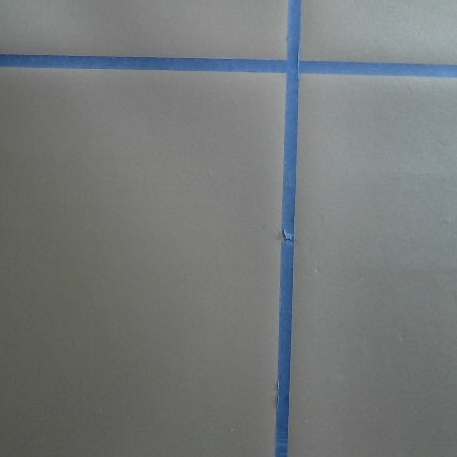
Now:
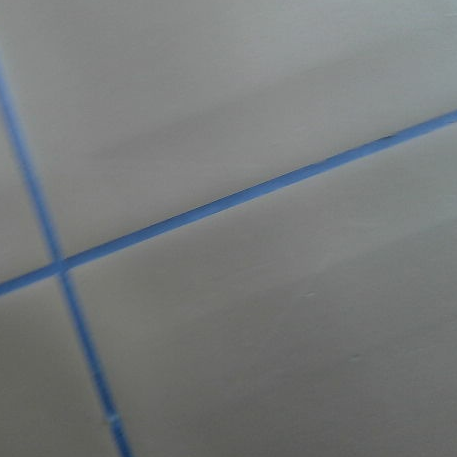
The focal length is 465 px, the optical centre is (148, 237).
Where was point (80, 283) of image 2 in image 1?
[304, 92]
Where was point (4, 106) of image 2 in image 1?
out of view
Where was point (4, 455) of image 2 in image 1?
[167, 230]
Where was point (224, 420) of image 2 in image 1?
[395, 280]
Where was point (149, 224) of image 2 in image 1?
[398, 60]
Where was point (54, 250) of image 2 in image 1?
[293, 48]
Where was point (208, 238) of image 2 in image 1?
[451, 97]
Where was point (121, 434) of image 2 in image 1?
[289, 254]
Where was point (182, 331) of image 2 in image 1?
[389, 178]
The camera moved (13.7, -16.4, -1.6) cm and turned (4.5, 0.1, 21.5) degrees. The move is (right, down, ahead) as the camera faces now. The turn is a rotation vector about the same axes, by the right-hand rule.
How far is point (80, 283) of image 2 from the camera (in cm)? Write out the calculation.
In image 1: (304, 92)
Lens distortion: small
Without the rotation = (304, 92) rotated by (-4.5, -0.1, -21.5) degrees = (244, 85)
Disparity in y = 85 − 283 = -198 px
Pixels from centre = 85 − 237 = -152 px
Depth = (focal length × move down − pixels from centre × move ahead) / disparity = (465 × (-16.4) − (-152) × (-1.6)) / (-198) = (-7626 − 243.2) / (-198) = -7869.2 / (-198) = 39.7 cm
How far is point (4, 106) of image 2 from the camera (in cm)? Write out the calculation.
In image 1: out of view, so can't triangulate
Depth by eye ≈ 40.4 cm
